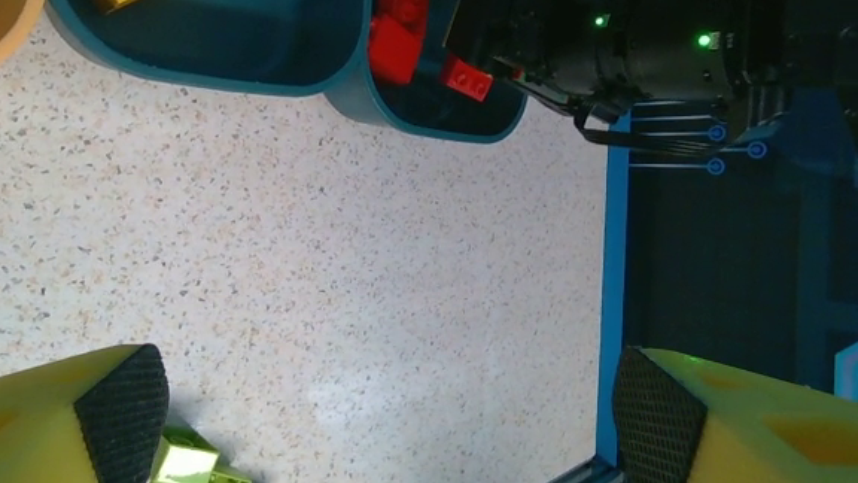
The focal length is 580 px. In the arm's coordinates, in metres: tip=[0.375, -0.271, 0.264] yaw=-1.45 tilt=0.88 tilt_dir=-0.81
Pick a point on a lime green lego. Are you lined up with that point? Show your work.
Lime green lego: pixel (183, 462)
Spot straight below the gripper: (27, 238)
Error right in the image ≈ 0.064 m
Error up in the image ≈ -0.118 m
Image right, in the arm's axes = (cos(yaw), sin(yaw)) = (cos(-1.45), sin(-1.45)) = (0.121, -0.993)
Image up, in the arm's axes = (-sin(yaw), cos(yaw)) = (0.993, 0.121)
Move = error right · image right + error up · image up = 0.064 · (0.121, -0.993) + (-0.118) · (0.993, 0.121) = (-0.109, -0.078) m
Goal = tip + move = (0.375, -0.271) + (-0.109, -0.078) = (0.266, -0.349) m
Distance to move = √((-0.109)² + (-0.078)²) = 0.134 m
Lined up (within 0.02 m)? 0.134 ≥ 0.02, so no
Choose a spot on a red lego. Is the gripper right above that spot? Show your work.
Red lego: pixel (456, 78)
Spot straight below the gripper: (27, 238)
Error right in the image ≈ 0.250 m
Error up in the image ≈ 0.096 m
Image right, in the arm's axes = (cos(yaw), sin(yaw)) = (cos(-1.45), sin(-1.45)) = (0.121, -0.993)
Image up, in the arm's axes = (-sin(yaw), cos(yaw)) = (0.993, 0.121)
Move = error right · image right + error up · image up = 0.250 · (0.121, -0.993) + 0.096 · (0.993, 0.121) = (0.126, -0.237) m
Goal = tip + move = (0.375, -0.271) + (0.126, -0.237) = (0.501, -0.508) m
Distance to move = √(0.126² + (-0.237)²) = 0.268 m
Lined up (within 0.02 m)? 0.268 ≥ 0.02, so no
